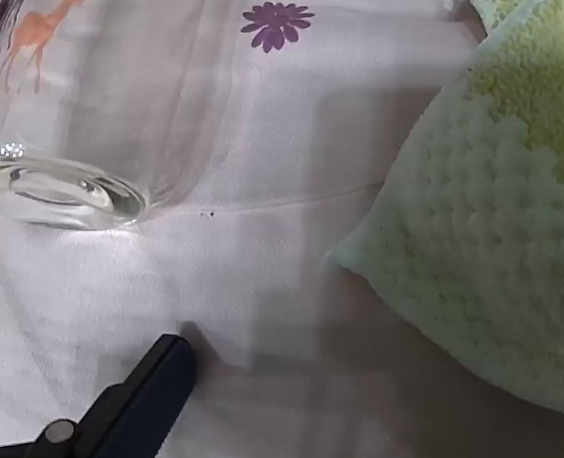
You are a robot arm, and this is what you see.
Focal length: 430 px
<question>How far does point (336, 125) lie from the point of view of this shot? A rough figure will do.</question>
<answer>Looks like 12 cm.</answer>
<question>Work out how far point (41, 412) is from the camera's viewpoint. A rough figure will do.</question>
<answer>Maybe 11 cm.</answer>
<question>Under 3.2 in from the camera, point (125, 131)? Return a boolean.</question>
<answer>false</answer>
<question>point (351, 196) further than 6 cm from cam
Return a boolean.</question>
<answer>true</answer>
